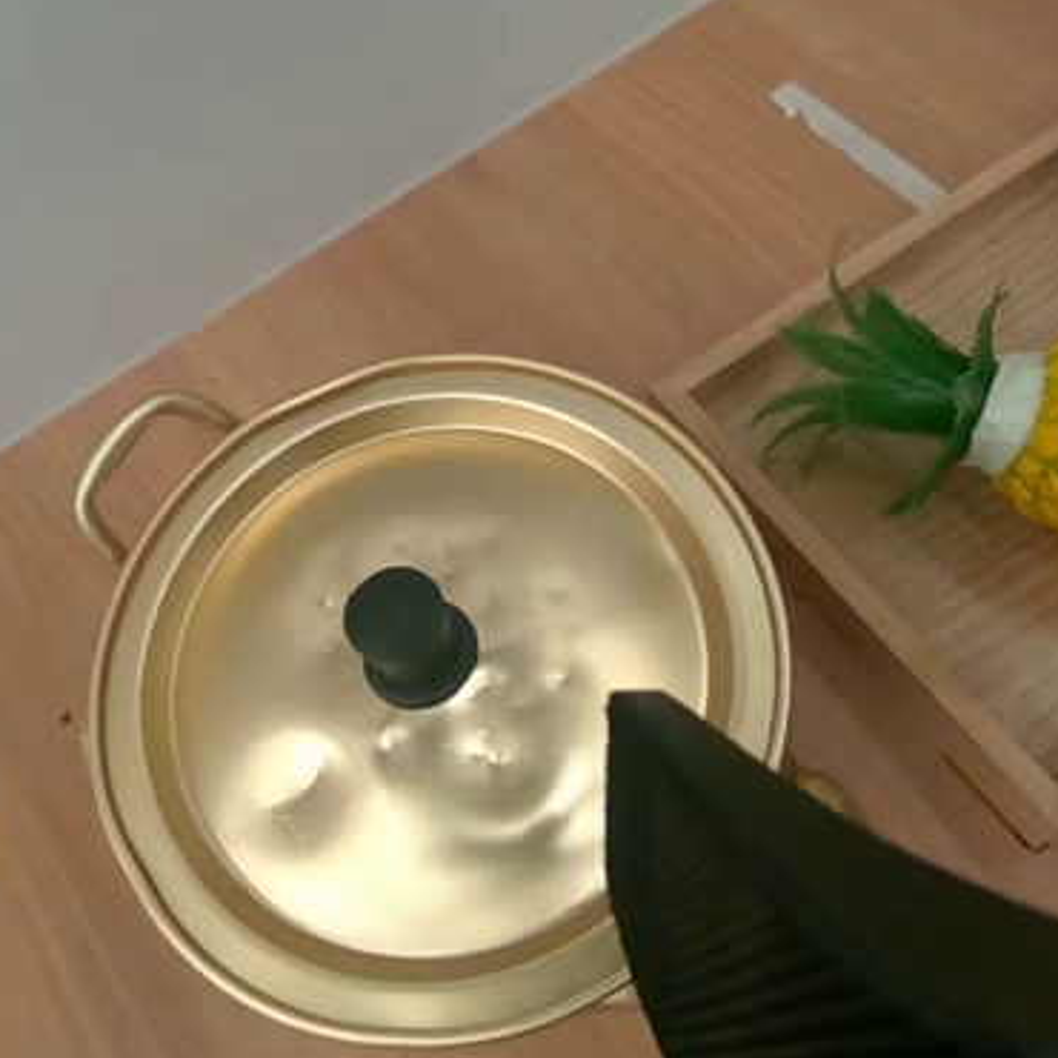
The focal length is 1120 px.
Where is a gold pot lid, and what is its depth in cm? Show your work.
Position in the image: (390, 604)
Endpoints: (225, 984), (631, 402)
Size in the image = √((631 - 225)² + (984 - 402)²) = 710 px
Actual size ≈ 16.8 cm
Depth = focal length · actual size / size in the image = 1120 · 16.8 / 710 = 26.5 cm
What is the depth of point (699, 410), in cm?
33.6
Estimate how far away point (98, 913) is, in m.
0.329
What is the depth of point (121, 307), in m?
0.407
